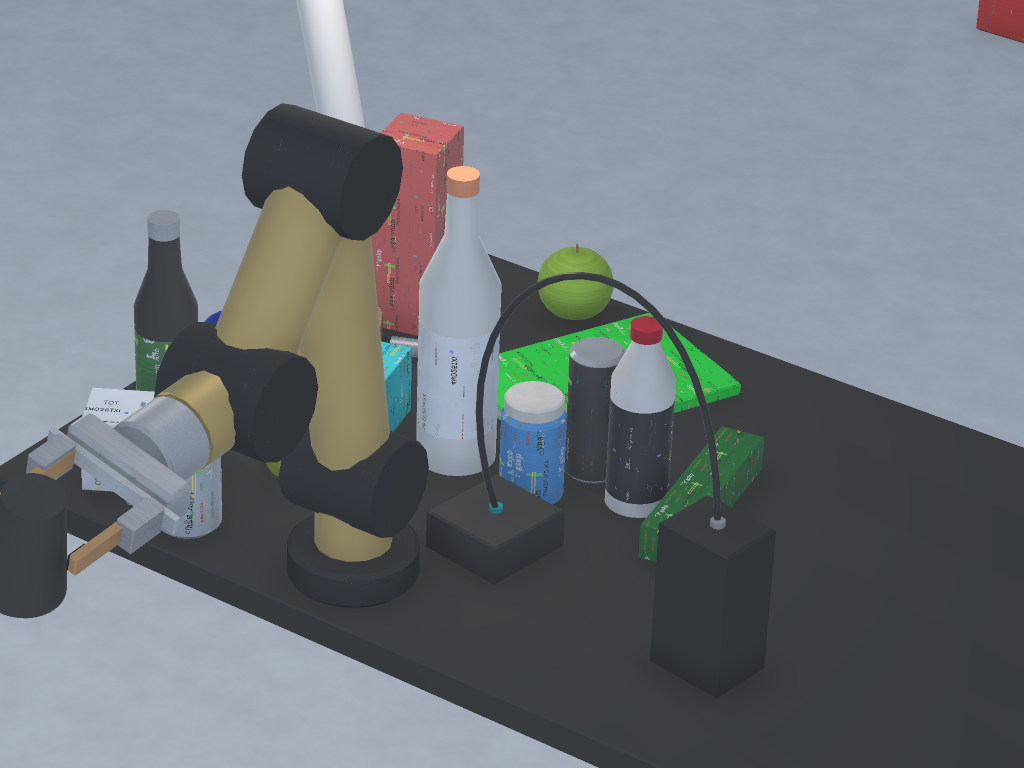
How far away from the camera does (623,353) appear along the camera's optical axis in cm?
310.3

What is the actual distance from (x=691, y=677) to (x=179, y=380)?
528 mm

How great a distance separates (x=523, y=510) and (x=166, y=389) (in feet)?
1.549

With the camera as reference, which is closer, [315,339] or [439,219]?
[315,339]

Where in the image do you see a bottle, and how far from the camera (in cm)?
(640,423), 305.5 cm

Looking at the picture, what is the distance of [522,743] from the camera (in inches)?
149.97

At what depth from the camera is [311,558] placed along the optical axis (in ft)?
9.747

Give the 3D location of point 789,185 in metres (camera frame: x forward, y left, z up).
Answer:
(5.011, -0.415, 0.297)

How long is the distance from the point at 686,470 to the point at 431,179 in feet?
1.341

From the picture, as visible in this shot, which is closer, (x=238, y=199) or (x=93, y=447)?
(x=93, y=447)

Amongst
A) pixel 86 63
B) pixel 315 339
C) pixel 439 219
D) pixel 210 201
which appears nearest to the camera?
pixel 315 339

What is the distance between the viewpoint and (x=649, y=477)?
308.6cm

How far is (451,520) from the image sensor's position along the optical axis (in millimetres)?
3019

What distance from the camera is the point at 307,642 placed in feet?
13.009

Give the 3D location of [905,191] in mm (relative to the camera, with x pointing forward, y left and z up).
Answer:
(5006, -588, 288)

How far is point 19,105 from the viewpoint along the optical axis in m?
5.159

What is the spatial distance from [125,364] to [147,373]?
1361mm

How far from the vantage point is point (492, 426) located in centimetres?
315.6
